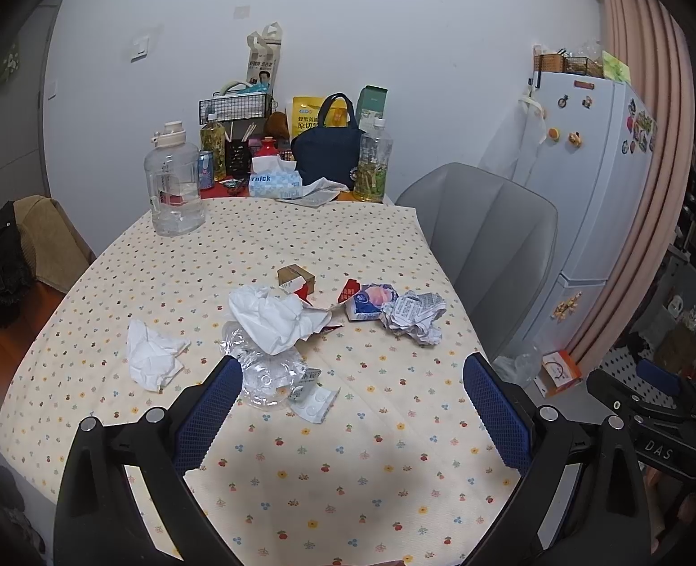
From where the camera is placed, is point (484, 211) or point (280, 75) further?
point (280, 75)

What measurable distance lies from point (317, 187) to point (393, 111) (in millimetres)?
545

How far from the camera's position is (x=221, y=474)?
173 mm

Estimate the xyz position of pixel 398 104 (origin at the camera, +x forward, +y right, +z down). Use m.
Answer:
(0.933, 0.200, -0.715)

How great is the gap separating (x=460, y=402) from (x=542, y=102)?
1.309 m

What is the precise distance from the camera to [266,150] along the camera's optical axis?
700mm

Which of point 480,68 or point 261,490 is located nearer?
point 261,490

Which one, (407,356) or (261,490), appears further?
(407,356)

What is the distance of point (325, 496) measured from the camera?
0.174 meters

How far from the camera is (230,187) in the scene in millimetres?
737

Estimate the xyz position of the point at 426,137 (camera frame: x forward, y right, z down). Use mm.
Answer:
(1025, 330, -616)

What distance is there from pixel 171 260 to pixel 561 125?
1.375 m

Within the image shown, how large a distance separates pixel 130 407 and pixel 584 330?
1.742 metres

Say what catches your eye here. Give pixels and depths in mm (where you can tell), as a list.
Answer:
- blue-and-pink wrapper (367, 302): 350 mm
- floral tablecloth (333, 464): 198 mm
- big crumpled white tissue (272, 318): 234 mm
- balled printed paper (412, 316): 316 mm
- crushed clear plastic bottle (268, 379)
- smaller white tissue wad (151, 354): 236 mm

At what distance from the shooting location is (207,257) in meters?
0.428

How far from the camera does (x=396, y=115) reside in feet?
3.154

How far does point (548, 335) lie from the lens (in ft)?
3.432

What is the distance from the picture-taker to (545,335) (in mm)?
1041
